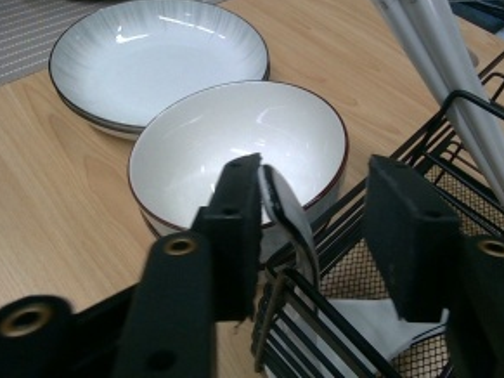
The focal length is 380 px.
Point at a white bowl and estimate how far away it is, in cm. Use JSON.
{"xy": [243, 118], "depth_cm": 23.6}
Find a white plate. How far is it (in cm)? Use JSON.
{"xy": [156, 49], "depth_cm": 36.3}
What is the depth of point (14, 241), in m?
0.245
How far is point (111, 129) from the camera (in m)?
0.270
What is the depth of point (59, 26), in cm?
39.0
